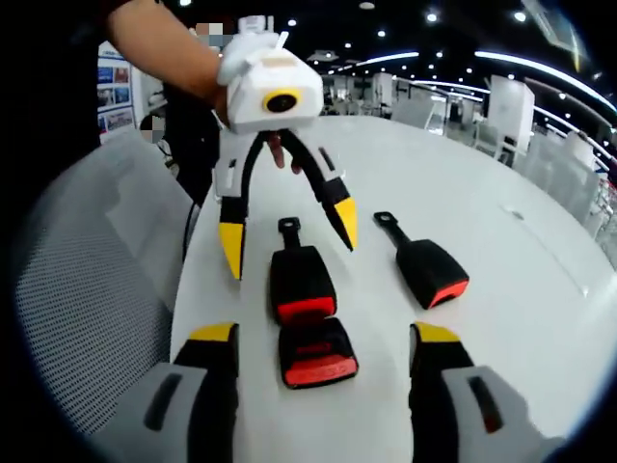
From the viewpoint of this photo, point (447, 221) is 10 in away.
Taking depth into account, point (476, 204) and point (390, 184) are 7 in apart.
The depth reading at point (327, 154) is 7 in.
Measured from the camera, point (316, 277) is 6 in away.
